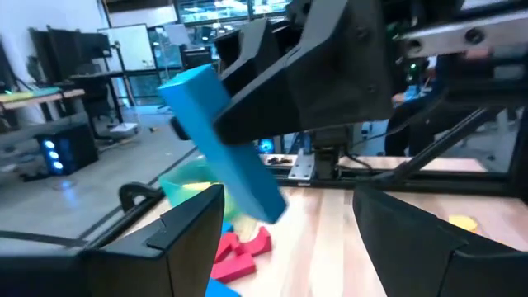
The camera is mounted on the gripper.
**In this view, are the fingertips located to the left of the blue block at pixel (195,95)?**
no

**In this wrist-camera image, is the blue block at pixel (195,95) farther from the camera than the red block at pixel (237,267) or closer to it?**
closer

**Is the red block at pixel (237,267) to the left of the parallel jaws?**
yes

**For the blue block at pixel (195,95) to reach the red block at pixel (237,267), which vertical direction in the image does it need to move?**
down

